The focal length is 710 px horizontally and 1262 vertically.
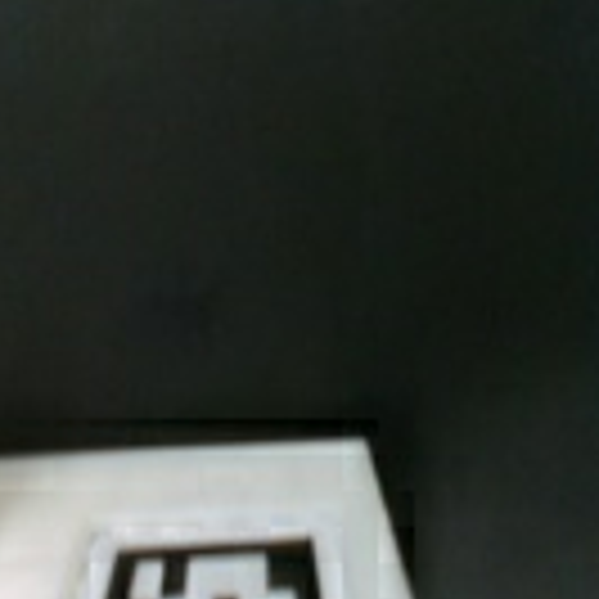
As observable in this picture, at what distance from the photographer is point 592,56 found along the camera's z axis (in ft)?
0.308

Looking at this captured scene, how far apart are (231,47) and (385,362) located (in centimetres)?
3.1

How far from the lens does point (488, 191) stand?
9.5 cm

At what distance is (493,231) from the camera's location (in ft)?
0.313

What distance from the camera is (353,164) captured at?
0.305ft

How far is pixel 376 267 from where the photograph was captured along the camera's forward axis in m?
0.095

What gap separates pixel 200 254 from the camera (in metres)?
0.093

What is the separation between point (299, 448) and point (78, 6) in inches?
1.65

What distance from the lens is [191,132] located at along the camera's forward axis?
0.091 metres

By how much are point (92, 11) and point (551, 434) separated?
6.9 cm

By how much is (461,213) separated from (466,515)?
0.024m

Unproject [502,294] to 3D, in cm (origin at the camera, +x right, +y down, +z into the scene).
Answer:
(2.7, 0.0, 9.6)

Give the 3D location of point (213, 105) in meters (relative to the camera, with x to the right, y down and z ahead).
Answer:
(-0.011, -0.014, 0.091)

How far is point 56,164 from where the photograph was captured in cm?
9.0

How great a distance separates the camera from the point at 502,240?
9.6cm

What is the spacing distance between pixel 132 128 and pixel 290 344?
0.026 metres

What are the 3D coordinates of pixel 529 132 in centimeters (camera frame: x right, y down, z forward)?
(3.0, -1.2, 9.4)
